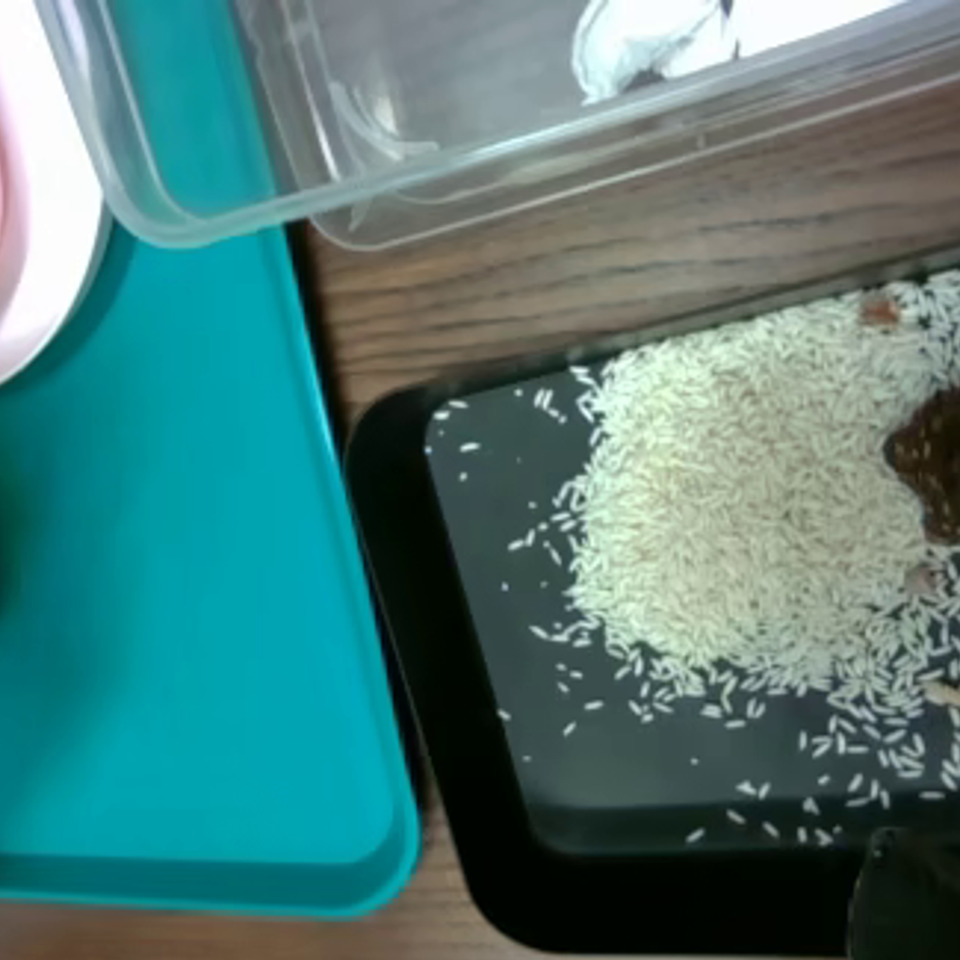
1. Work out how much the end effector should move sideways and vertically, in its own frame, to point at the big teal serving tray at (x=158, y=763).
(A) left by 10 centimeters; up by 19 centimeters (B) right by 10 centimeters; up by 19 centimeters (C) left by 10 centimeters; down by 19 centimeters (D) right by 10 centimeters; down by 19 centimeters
C
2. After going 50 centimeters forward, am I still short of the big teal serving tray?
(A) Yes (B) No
B
